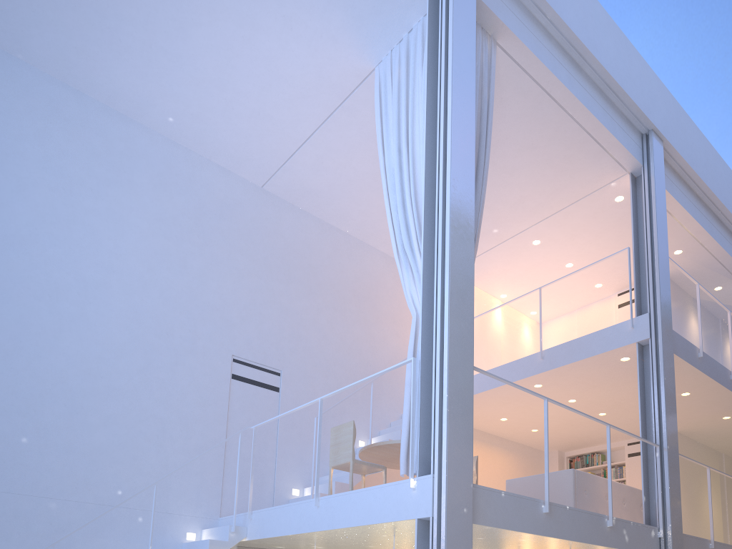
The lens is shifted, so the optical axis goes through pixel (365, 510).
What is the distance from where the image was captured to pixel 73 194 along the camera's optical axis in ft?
10.8

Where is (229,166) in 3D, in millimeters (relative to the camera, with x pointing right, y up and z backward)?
(-903, 2286, -3899)

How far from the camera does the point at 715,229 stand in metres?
4.51

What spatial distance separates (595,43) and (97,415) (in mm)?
3472

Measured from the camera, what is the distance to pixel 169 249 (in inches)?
142

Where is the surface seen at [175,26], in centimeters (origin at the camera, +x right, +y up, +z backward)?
(-96, 244, -296)

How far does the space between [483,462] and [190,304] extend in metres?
3.00

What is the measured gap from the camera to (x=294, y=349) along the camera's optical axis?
13.5 ft

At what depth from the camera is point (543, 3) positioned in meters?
3.00

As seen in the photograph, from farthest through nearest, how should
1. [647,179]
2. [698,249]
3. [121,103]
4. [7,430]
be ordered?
1. [698,249]
2. [647,179]
3. [121,103]
4. [7,430]

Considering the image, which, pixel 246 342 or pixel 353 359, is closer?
pixel 246 342

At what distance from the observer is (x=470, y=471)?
2.27 meters

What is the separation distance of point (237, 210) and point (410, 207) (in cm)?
175

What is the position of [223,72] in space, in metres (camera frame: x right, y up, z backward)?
(-0.78, 2.39, -3.21)

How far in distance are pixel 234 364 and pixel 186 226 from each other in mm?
889

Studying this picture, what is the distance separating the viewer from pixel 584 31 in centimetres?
323

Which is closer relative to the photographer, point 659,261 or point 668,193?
point 659,261

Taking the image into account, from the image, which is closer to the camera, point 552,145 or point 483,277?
point 552,145

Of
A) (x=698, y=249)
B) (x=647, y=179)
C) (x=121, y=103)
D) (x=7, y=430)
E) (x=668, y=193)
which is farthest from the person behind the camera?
(x=698, y=249)

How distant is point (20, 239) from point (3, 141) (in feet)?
1.70

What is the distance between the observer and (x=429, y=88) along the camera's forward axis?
259 cm

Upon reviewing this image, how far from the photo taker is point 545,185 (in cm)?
397

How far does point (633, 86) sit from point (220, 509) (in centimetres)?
361
